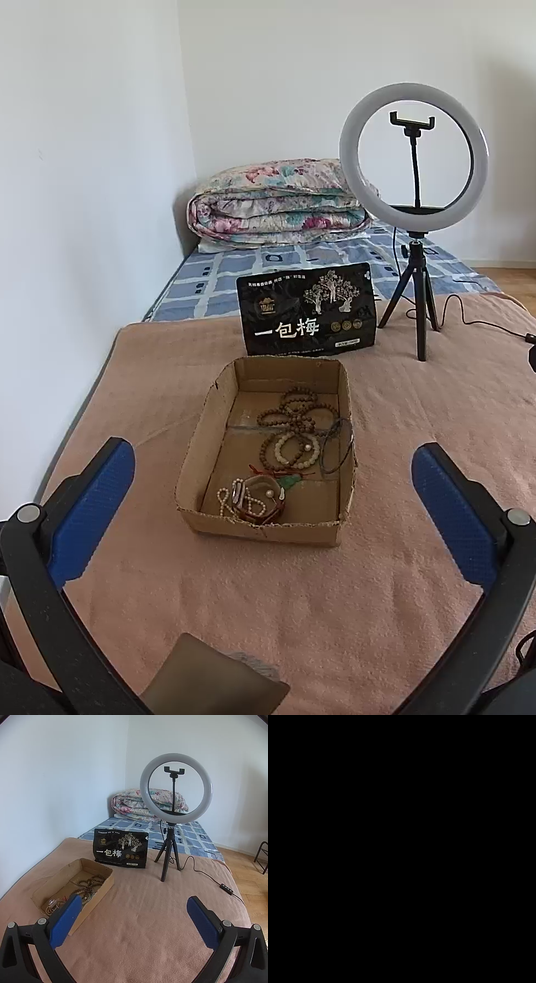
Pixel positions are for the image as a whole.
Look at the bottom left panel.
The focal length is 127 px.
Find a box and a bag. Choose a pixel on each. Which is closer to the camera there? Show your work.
Box: pixel (101, 890), depth ≈ 36.1 cm
Bag: pixel (120, 849), depth ≈ 52.8 cm
Depths: 36.1 < 52.8
Closer: box
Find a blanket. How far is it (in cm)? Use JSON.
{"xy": [142, 911], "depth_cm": 35.8}
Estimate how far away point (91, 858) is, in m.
0.584
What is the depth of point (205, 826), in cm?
150.2
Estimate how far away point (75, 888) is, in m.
0.408
